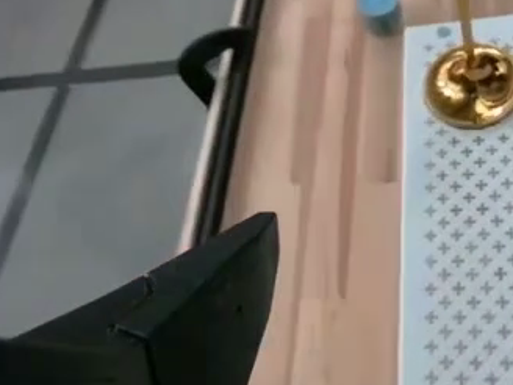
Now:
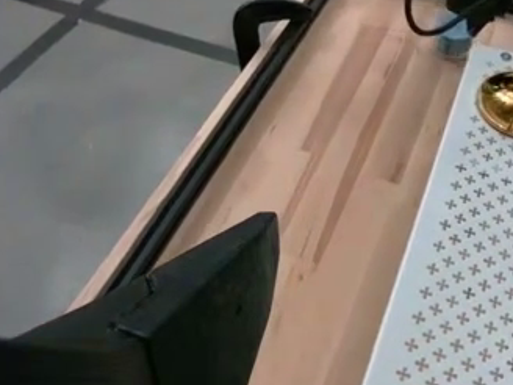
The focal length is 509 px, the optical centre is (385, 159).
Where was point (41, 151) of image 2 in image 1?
[92, 222]
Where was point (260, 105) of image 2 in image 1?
[237, 150]
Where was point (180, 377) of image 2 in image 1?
on the gripper
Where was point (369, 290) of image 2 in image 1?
hidden
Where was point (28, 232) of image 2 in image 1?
hidden
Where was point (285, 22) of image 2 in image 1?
[229, 51]
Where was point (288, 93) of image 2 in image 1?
[259, 126]
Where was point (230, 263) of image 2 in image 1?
on the gripper
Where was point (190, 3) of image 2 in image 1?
[161, 26]
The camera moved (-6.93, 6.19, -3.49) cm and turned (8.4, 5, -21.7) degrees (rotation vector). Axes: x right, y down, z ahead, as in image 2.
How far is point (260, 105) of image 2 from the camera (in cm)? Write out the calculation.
Same point in image 1: (237, 150)
Lens distortion: small
Corrected for the turn = (237, 150) rotated by (-8.4, -5, 21.7) degrees = (189, 160)
Shift in x = 189 − 260 = -71 px
Pixels from centre = 189 − 385 = -196 px
Depth = (focal length × move right − pixels from centre × move ahead) / shift = (509 × (-6.93) − (-196) × (-3.49)) / (-71) = (-3527.37 − 684.04) / (-71) = -4211.41 / (-71) = 59.3 cm
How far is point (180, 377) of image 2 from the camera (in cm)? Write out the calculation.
Same point in image 1: it moves with the camera, so can't triangulate
Depth ≈ 6.3 cm
